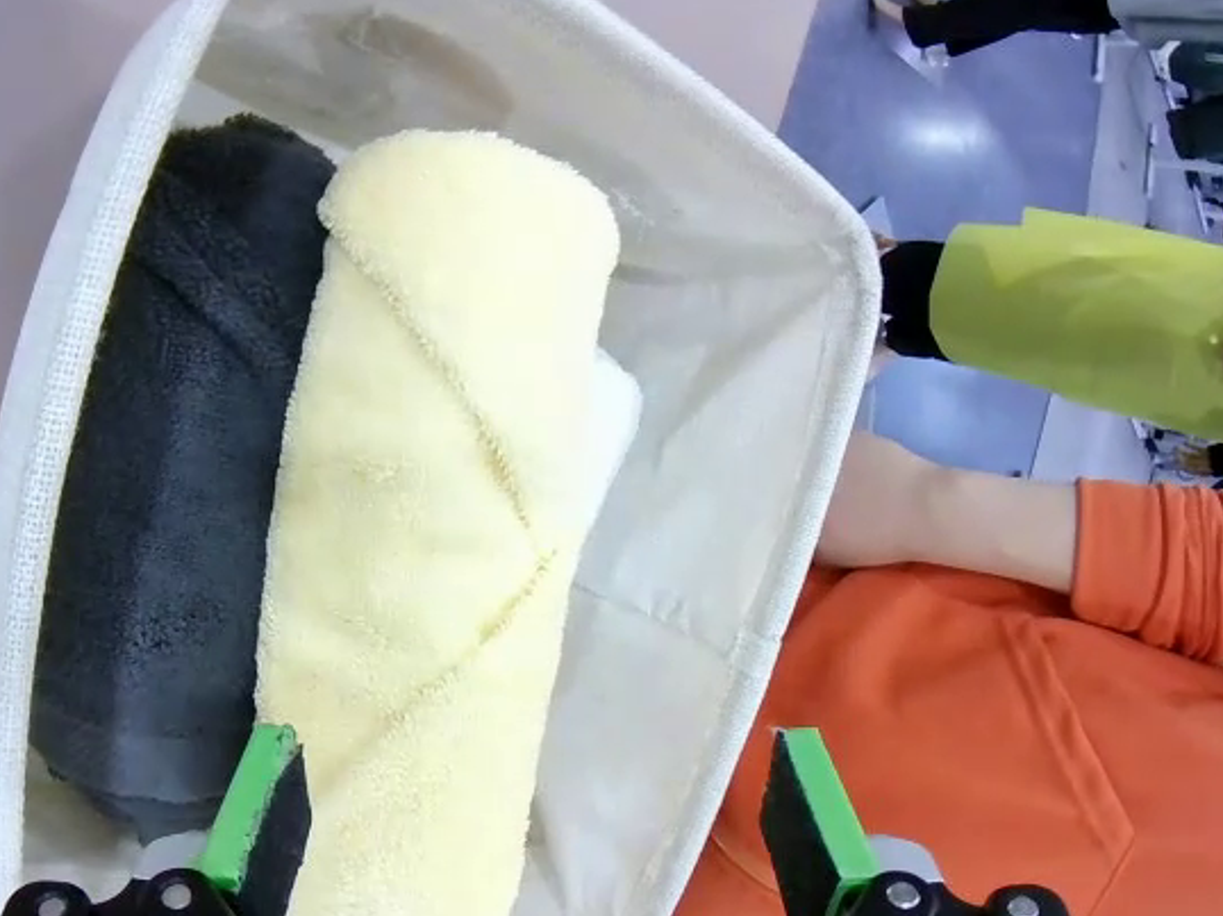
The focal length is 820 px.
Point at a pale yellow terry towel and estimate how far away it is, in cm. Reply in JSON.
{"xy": [428, 526], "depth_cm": 18.4}
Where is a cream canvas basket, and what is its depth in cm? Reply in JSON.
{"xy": [742, 303], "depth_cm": 27.3}
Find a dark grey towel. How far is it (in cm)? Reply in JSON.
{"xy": [155, 580], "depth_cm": 19.6}
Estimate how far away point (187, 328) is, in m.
0.187
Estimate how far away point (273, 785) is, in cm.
11.8
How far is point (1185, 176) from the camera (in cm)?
300.2
